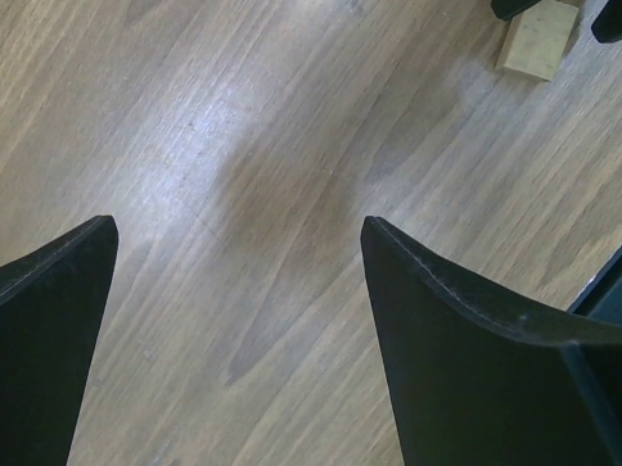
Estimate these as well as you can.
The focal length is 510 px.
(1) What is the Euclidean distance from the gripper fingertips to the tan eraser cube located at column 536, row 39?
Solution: 157 mm
